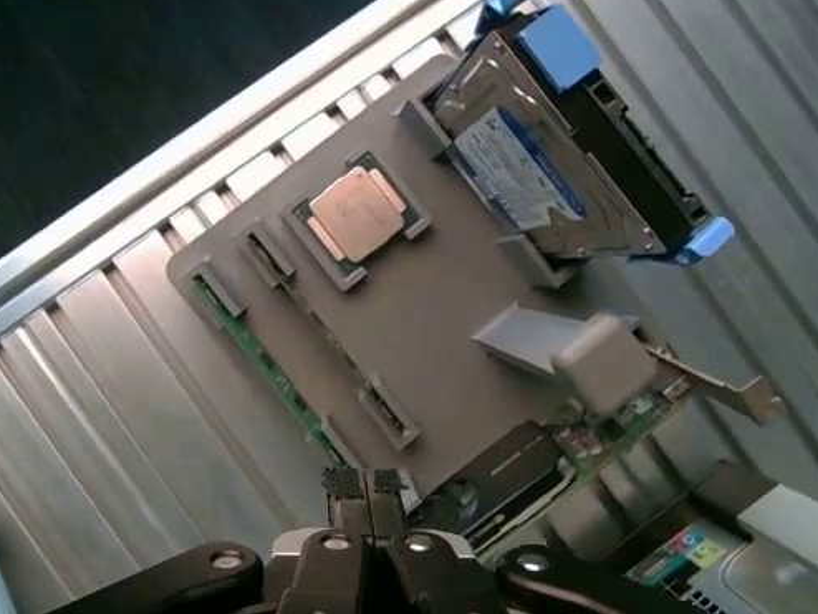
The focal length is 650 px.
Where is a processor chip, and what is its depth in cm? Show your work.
Pixel: (358, 212)
Edges: (323, 242), (391, 187)
Size in the image = sqrt((391 - 323)**2 + (242 - 187)**2) = 87 px
Physical size ~ 4.9 cm
Depth = focal length * physical size / size in the image = 650 * 4.9 / 87 = 36.6 cm
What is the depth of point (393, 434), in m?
0.346
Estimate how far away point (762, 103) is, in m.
0.396
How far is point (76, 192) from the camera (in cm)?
121.9
